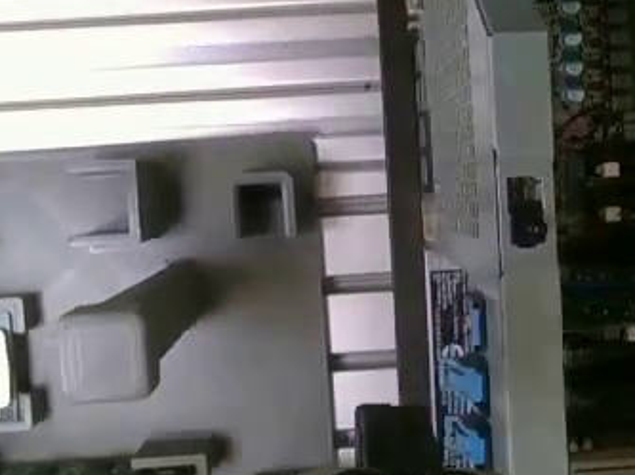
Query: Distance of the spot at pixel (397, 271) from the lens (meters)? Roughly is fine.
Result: approx. 0.37 meters
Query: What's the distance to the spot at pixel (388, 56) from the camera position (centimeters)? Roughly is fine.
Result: approx. 36 centimeters
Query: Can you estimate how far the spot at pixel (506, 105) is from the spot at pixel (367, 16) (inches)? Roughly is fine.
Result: approx. 7 inches
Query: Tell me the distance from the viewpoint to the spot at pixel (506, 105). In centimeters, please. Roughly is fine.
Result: approx. 21 centimeters
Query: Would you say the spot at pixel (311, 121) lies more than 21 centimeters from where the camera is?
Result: yes
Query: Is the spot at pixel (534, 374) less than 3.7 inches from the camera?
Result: no
